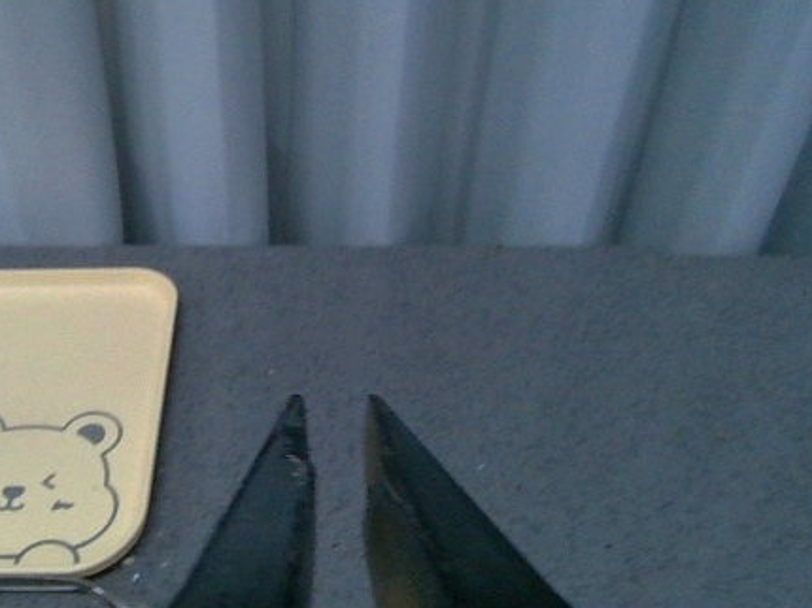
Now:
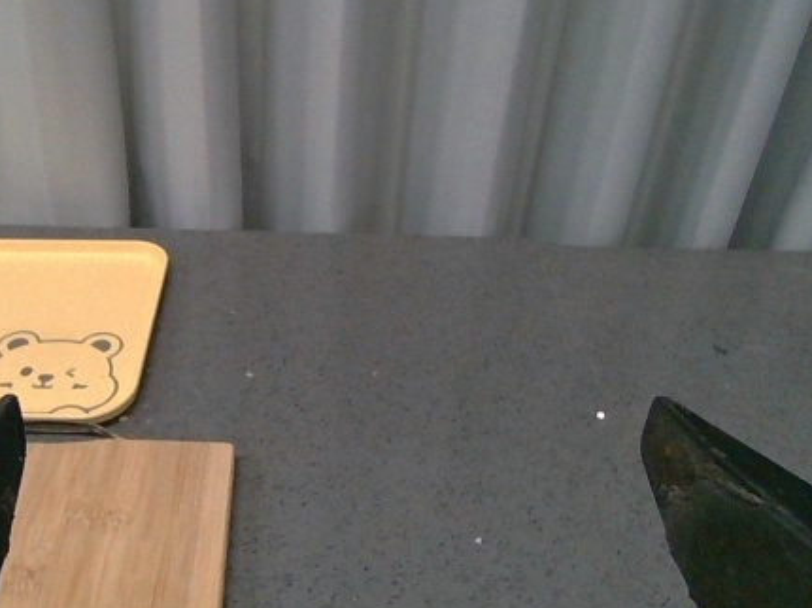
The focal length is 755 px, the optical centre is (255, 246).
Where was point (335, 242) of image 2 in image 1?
[393, 260]
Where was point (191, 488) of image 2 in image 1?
out of view
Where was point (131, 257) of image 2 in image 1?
[127, 291]
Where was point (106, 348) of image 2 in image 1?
[99, 438]
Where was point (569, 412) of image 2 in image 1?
[773, 527]
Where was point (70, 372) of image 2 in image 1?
[49, 481]
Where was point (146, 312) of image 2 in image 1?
[152, 376]
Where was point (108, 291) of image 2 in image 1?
[98, 344]
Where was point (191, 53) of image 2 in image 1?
[200, 15]
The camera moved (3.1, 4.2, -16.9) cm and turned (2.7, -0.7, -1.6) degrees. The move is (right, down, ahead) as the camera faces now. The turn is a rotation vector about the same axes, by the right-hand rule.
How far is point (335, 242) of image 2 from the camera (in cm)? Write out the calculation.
Match in image 1: (393, 260)
Lens distortion: small
With the camera's turn undone = (393, 260) rotated by (-2.7, 0.7, 1.6) degrees = (402, 300)
Shift in x = 402 − 335 = 67 px
Pixels from centre = 402 − 255 = 147 px
Depth = (focal length × move right − pixels from centre × move ahead) ÷ shift = (755 × 3.1 − 147 × (-16.9)) ÷ 67 = (2340.5 − (-2484.3)) ÷ 67 = 4824.8 ÷ 67 = 72.0 cm
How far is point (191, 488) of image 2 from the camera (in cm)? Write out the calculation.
Match in image 1: out of view, so can't triangulate
Estimated depth ≈ 43.1 cm
